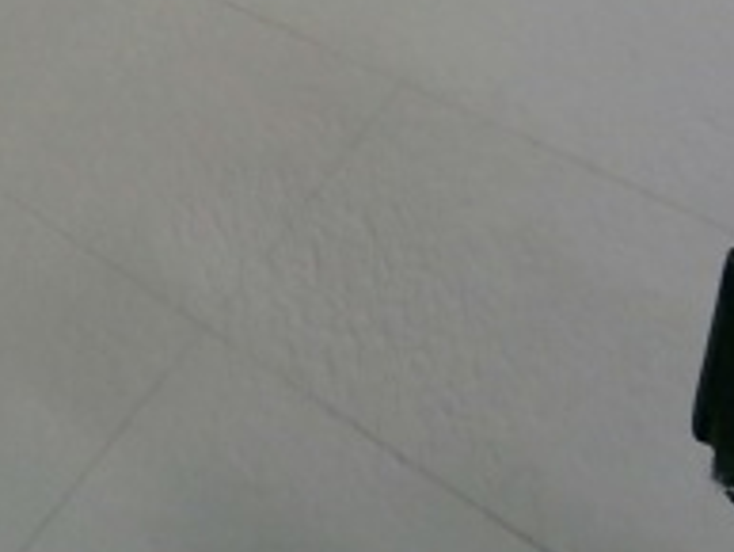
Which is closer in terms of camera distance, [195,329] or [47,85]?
[195,329]

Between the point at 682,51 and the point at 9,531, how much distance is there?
219mm

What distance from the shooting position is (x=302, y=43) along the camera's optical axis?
24.7 centimetres

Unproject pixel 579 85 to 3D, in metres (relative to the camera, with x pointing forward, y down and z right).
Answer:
(0.242, -0.053, 0.058)

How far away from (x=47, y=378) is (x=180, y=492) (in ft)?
0.143

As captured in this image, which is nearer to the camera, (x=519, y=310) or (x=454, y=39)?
(x=519, y=310)

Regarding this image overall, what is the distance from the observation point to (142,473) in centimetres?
18.3

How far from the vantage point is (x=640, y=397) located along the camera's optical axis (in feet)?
0.655

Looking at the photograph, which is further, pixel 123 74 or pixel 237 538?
pixel 123 74

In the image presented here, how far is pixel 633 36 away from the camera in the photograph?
0.252 m

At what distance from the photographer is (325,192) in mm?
221

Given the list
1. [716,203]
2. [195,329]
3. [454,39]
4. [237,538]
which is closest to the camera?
[237,538]

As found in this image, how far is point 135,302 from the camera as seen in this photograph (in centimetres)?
20.3

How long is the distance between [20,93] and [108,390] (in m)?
0.102

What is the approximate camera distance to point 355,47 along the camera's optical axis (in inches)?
9.69

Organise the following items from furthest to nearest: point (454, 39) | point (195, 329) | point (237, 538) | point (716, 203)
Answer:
point (454, 39)
point (716, 203)
point (195, 329)
point (237, 538)

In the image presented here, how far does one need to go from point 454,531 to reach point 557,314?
0.058 metres

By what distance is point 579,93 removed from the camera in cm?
24.1

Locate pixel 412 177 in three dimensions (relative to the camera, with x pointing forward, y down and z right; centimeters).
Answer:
(22.5, -2.7, 1.1)

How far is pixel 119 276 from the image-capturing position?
206 millimetres

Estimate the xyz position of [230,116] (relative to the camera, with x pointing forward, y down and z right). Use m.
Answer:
(0.232, -0.046, -0.039)

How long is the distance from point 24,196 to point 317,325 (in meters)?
0.089

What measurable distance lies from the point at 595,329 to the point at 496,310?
2.2 centimetres
